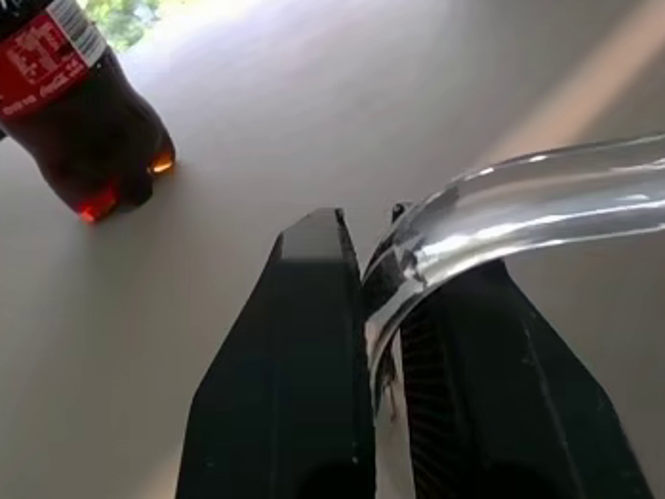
The camera sees the spot at pixel (221,67) at a depth of forty-one centimetres.
Between the spot at pixel (435,153) and the spot at pixel (109,187), the lens is nearest to the spot at pixel (435,153).
Of the two, the spot at pixel (622,27) and the spot at pixel (201,126), the farther is the spot at pixel (201,126).
The depth at the spot at pixel (627,77) is twenty-four centimetres.
The range from the camera to the spot at pixel (286,115) is thirty-four centimetres.
